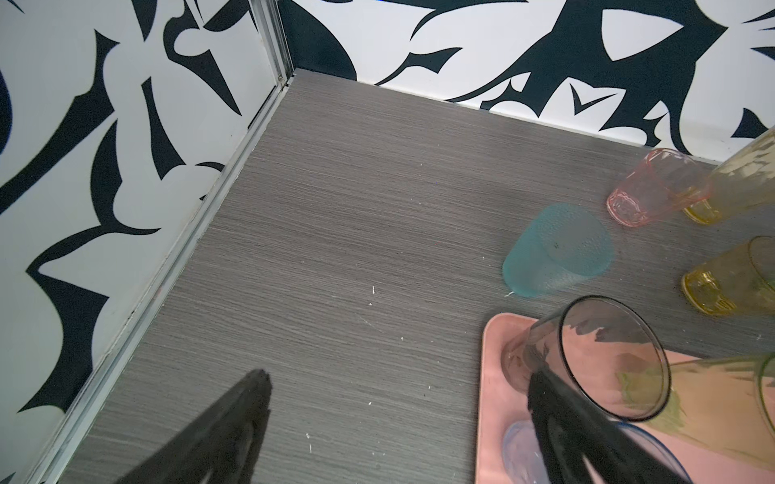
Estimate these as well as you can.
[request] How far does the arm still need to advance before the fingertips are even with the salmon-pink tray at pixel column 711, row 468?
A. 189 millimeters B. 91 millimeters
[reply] B
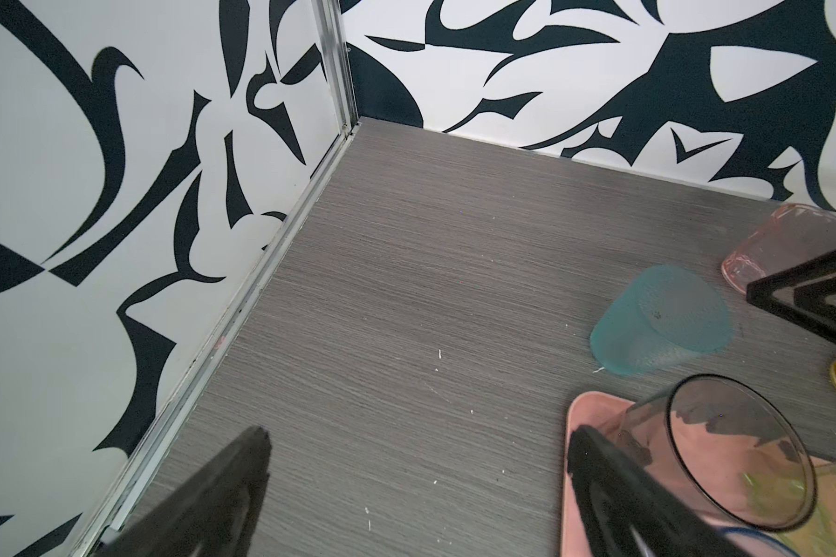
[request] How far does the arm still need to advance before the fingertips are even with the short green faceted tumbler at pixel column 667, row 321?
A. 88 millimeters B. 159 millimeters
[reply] B
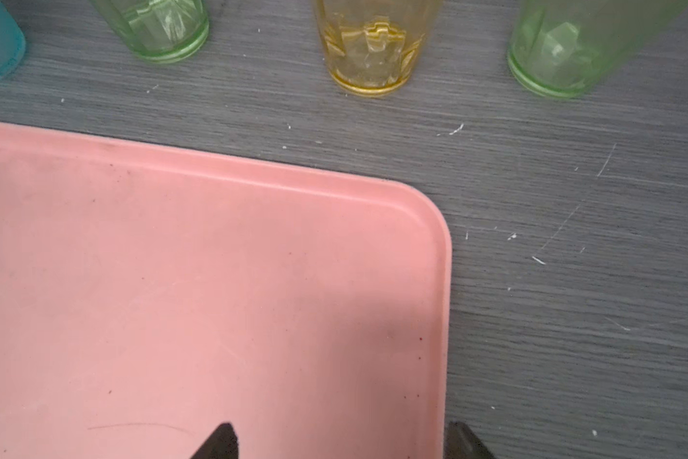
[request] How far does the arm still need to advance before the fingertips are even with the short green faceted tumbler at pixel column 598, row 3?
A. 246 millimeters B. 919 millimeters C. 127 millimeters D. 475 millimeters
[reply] C
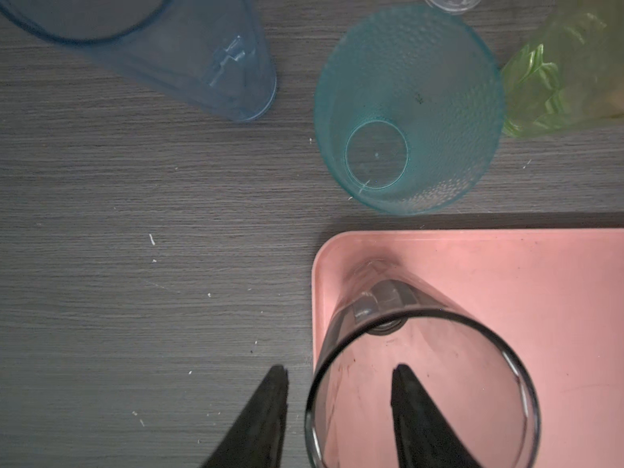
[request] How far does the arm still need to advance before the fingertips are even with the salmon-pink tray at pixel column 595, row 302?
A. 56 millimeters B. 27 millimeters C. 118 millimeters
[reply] C
